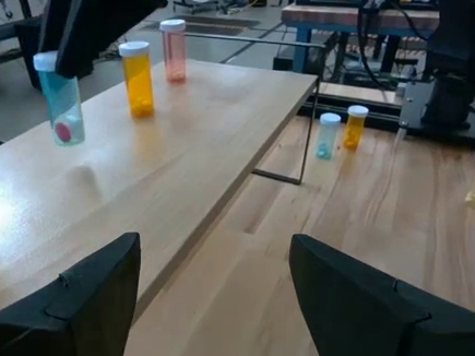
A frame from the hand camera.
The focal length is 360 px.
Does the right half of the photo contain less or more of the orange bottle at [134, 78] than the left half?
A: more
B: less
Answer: B
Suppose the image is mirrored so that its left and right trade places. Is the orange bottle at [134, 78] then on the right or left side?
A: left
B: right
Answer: B
